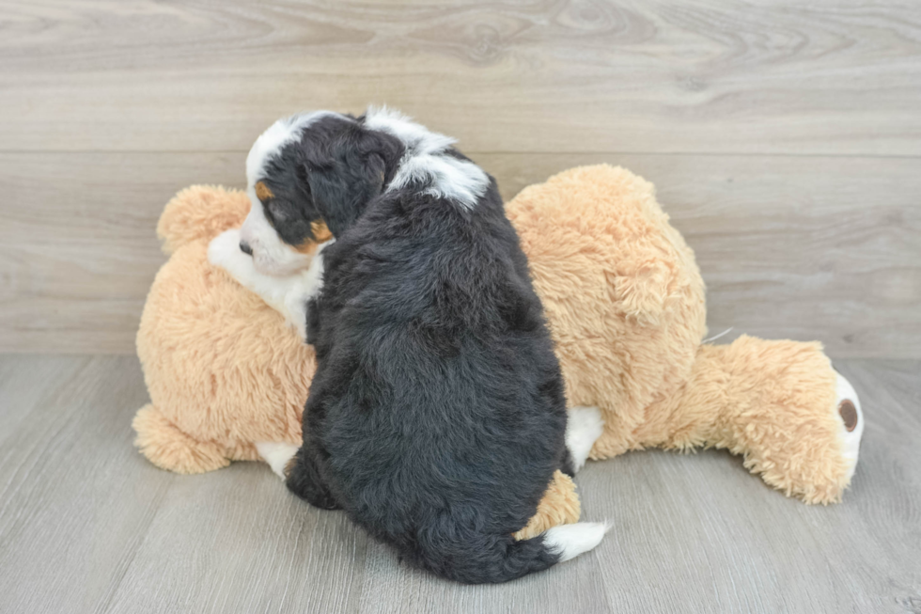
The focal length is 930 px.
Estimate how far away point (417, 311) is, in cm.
52.2
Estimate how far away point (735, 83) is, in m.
0.706
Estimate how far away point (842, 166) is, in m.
0.733
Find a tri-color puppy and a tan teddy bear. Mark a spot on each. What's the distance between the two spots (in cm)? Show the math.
Tri-color puppy: at (411, 342), depth ≈ 52.1 cm
Tan teddy bear: at (590, 323), depth ≈ 62.5 cm
Offset across the image ≈ 11.6 cm
Depth offset = 62.5 - 52.1 = 10.4 cm
Distance = sqrt(offset across the image^2 + depth offset^2) = sqrt(11.6^2 + 10.4^2) = 15.6 cm
